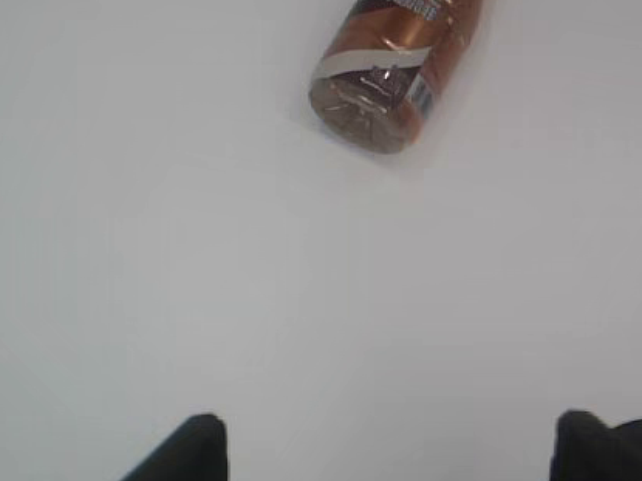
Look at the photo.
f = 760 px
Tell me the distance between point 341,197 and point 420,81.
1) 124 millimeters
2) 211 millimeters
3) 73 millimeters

3

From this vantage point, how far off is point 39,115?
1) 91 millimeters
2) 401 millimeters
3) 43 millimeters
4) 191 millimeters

2

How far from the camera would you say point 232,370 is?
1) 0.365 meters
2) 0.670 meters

1

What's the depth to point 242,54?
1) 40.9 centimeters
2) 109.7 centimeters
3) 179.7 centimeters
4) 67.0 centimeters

1

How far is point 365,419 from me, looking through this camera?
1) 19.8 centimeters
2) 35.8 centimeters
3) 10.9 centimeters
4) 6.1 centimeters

2

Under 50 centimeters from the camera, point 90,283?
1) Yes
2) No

1

